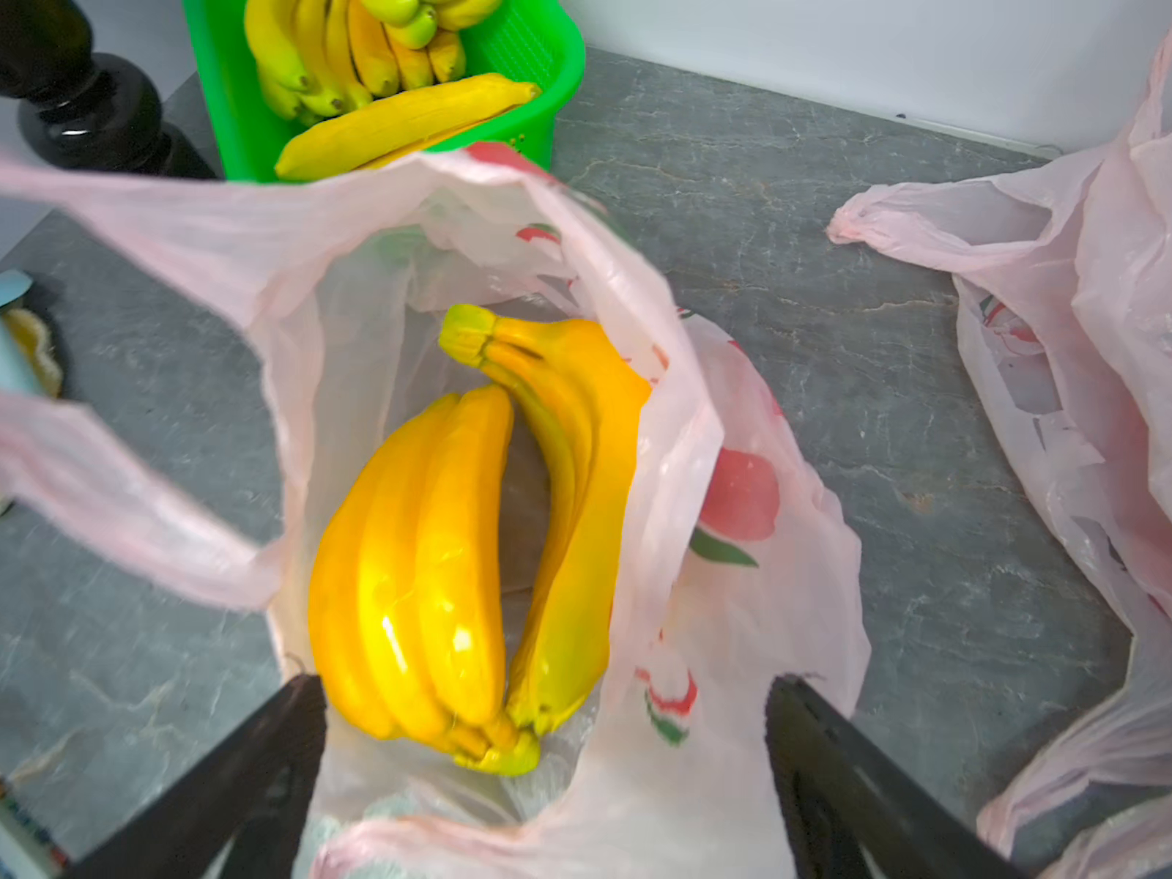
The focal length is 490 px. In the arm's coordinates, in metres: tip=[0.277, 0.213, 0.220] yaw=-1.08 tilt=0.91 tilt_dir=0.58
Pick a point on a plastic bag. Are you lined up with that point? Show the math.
Plastic bag: pixel (1091, 248)
Going straight down, the gripper lands at: (583, 687)
Offset right in the picture ~ 0.305 m
Offset up in the picture ~ 0.219 m
Picture right, in the arm's axes = (cos(yaw), sin(yaw)) = (cos(-1.08), sin(-1.08)) = (0.471, -0.882)
Picture up, in the arm's axes = (-sin(yaw), cos(yaw)) = (0.882, 0.471)
Move = offset right * picture right + offset up * picture up = 0.305 * (0.471, -0.882) + 0.219 * (0.882, 0.471) = (0.337, -0.166) m
Goal = tip + move = (0.277, 0.213) + (0.337, -0.166) = (0.614, 0.047) m
Distance to move = sqrt(0.337**2 + (-0.166)**2) = 0.376 m
Lined up (within 0.02 m)? 0.376 >= 0.02, so no
